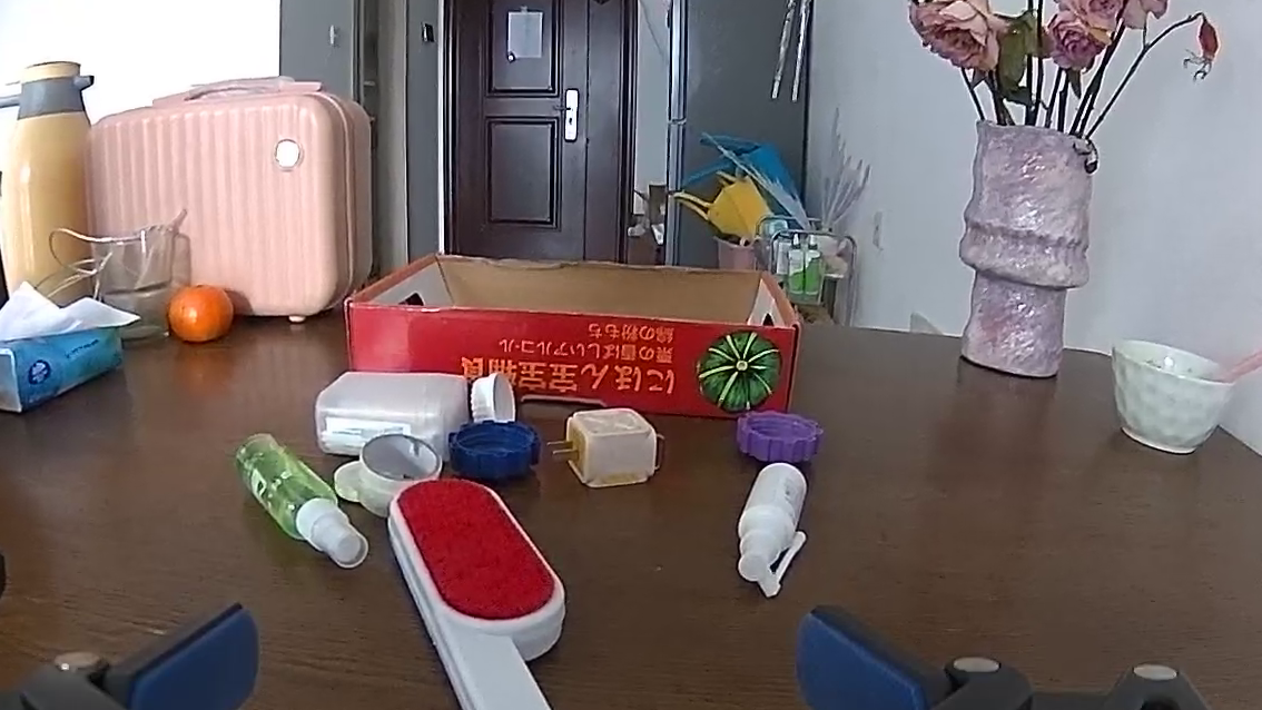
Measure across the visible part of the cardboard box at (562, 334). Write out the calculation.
True size: about 32.4 cm
Edge pixels: (346, 322), (796, 348)
Size in pixels = sqrt((796 - 346)^2 + (348 - 322)^2) = 451 px
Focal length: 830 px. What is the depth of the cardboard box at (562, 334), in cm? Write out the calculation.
Distance from the camera = focal length * true size / size in pixels = 830 * 32.4 / 451 = 59.6 cm
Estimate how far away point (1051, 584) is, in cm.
35.8
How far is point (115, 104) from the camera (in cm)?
289.4
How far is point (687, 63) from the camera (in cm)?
303.7
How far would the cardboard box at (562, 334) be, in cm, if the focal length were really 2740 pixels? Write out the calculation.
Distance from the camera = focal length * true size / size in pixels = 2740 * 32.4 / 451 = 196.8 cm
